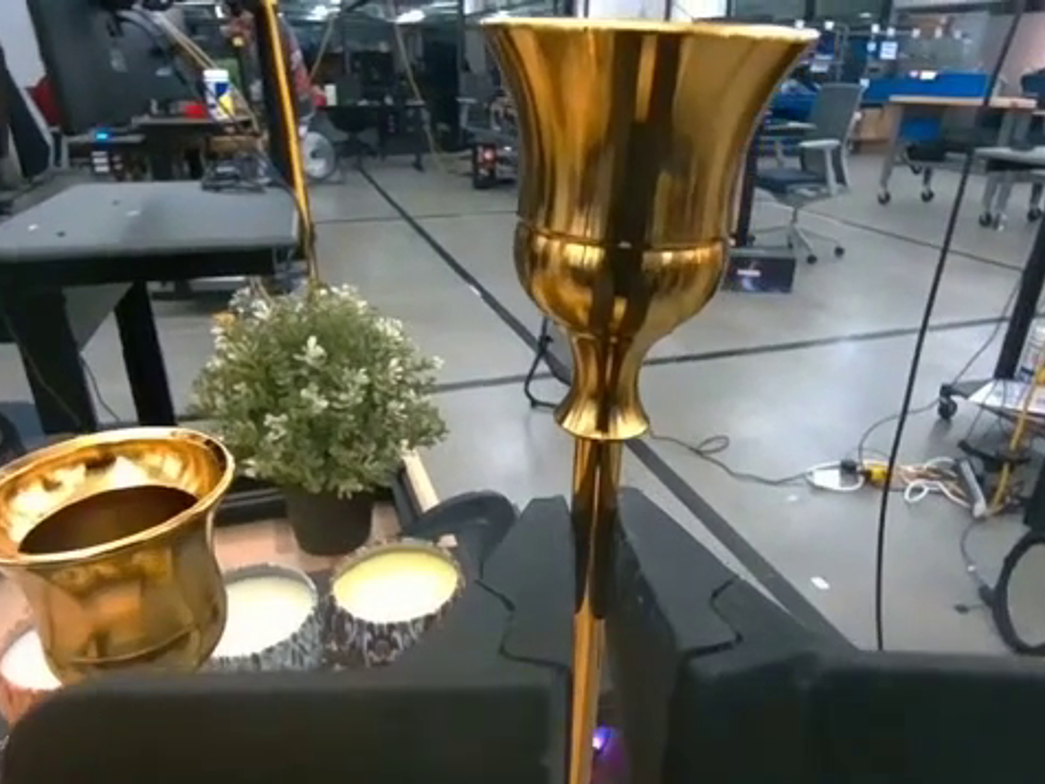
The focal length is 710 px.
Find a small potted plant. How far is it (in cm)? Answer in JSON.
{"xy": [315, 381], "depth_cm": 51.5}
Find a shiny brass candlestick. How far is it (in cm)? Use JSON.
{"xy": [642, 95], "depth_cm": 7.8}
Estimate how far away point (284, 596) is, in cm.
31.1
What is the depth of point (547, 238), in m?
0.09
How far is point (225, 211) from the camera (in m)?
1.22
